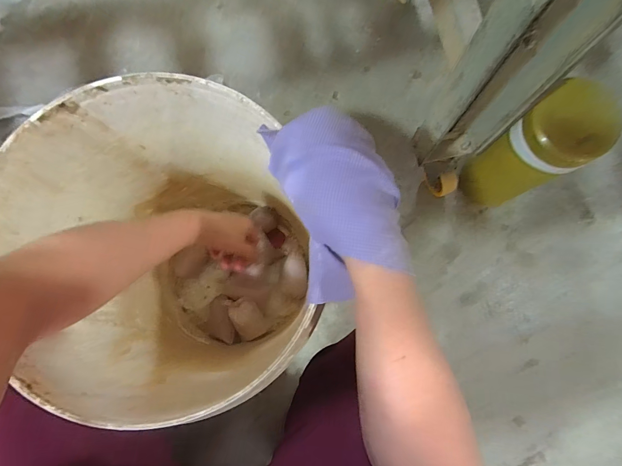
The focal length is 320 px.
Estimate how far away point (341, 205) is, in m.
0.229
